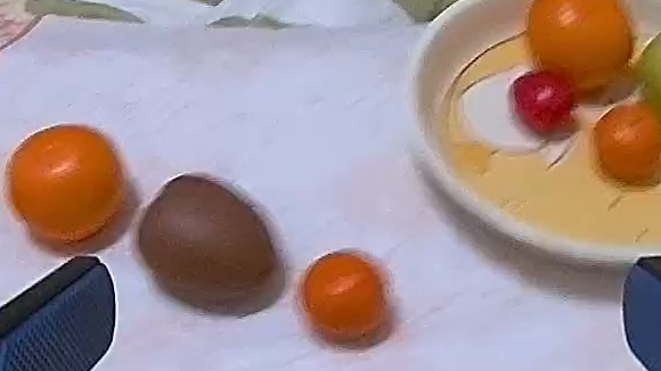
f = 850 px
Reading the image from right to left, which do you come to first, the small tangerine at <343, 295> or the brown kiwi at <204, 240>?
the small tangerine
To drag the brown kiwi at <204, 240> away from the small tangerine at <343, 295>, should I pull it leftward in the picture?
yes
